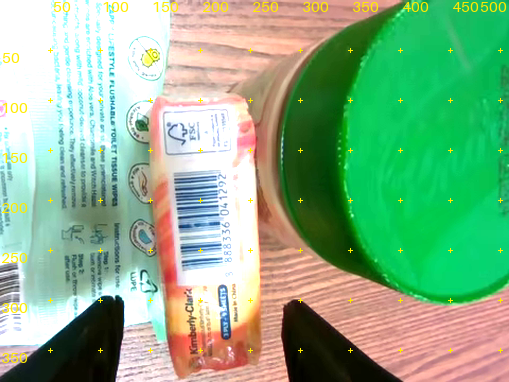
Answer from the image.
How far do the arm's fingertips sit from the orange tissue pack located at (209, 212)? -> Approximately 0.030 metres
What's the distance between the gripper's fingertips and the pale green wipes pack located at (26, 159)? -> Approximately 0.068 metres
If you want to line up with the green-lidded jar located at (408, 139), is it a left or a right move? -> Right
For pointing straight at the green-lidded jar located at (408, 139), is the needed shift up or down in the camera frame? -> Up
